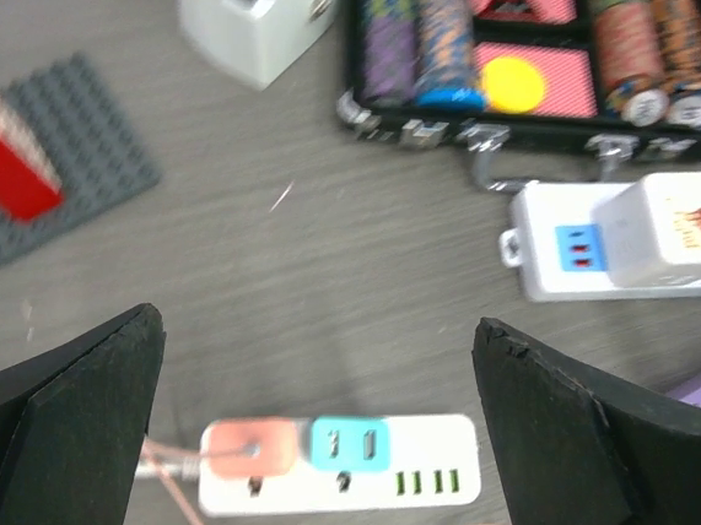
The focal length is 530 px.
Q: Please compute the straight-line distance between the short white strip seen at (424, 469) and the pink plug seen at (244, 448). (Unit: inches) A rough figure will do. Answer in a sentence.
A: In the real scene, the short white strip seen at (424, 469) and the pink plug seen at (244, 448) are separated by 4 in, point to point.
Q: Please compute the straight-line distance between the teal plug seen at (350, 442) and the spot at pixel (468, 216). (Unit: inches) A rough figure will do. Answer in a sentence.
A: In the real scene, the teal plug seen at (350, 442) and the spot at pixel (468, 216) are separated by 8 in, point to point.
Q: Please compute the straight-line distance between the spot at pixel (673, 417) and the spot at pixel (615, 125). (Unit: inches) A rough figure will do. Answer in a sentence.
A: In the real scene, the spot at pixel (673, 417) and the spot at pixel (615, 125) are separated by 14 in, point to point.
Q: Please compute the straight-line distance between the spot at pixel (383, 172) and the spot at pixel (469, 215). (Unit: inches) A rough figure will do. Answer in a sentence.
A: In the real scene, the spot at pixel (383, 172) and the spot at pixel (469, 215) are separated by 3 in, point to point.
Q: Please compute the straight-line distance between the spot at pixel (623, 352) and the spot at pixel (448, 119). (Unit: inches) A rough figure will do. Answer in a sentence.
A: In the real scene, the spot at pixel (623, 352) and the spot at pixel (448, 119) are separated by 8 in, point to point.
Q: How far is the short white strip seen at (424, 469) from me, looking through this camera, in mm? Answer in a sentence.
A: The camera sees the short white strip seen at (424, 469) at a depth of 304 mm.
